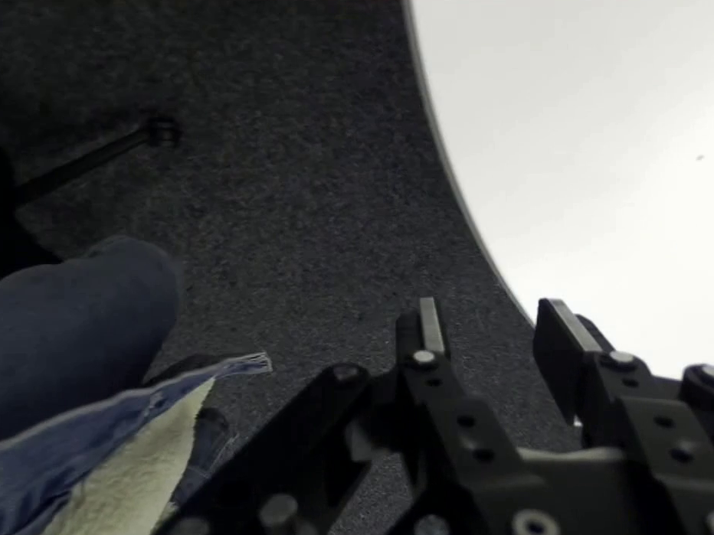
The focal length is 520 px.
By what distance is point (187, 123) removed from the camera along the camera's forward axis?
107.2 centimetres

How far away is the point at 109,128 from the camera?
3.451 feet

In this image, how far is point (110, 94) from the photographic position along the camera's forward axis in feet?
3.399

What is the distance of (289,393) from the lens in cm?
128.0

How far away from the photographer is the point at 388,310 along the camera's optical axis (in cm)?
125.9

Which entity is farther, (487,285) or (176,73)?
(487,285)

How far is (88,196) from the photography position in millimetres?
1082

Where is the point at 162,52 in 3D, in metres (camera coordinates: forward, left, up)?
(1.030, 0.371, 0.412)

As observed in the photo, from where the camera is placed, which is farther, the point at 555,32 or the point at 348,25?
the point at 348,25

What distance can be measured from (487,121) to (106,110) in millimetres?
874

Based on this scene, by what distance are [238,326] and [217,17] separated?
2.107 feet

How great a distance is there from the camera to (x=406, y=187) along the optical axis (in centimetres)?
118.0

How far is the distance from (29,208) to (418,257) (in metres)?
0.810

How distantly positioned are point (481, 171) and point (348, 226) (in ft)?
2.502

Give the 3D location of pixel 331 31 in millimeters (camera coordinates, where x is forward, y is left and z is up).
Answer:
(1068, 50, 477)

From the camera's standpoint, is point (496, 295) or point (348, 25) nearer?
point (348, 25)

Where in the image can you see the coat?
[18, 459]

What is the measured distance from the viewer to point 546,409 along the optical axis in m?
1.418
